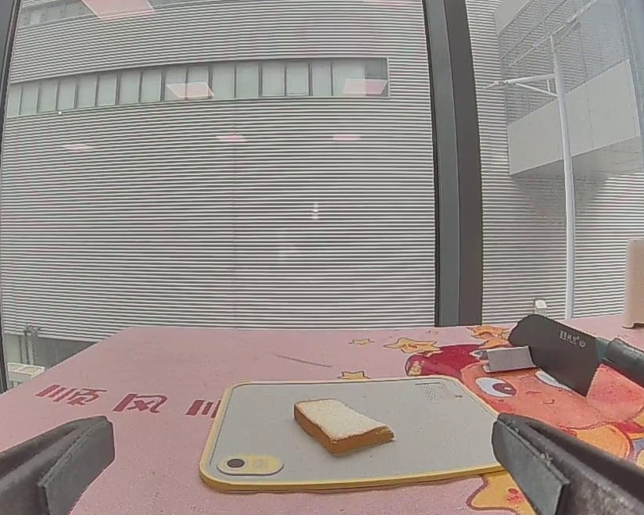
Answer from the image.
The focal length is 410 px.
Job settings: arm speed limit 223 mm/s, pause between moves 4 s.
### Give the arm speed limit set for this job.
223 mm/s

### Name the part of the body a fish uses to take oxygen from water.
A fish uses its gills to take oxygen from water.

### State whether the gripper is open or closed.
The gripper is open, with its two fingers spread wide apart.

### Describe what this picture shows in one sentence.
A robot gripper faces a pink, cartoon-printed table with a piece of bread on a yellow-edged cutting board and a dark-bladed knife to the right, in front of a window looking onto a grey building.

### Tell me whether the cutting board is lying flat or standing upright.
The cutting board is lying flat on the table.

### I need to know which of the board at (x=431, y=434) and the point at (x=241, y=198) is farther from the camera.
Looks like the point at (x=241, y=198).

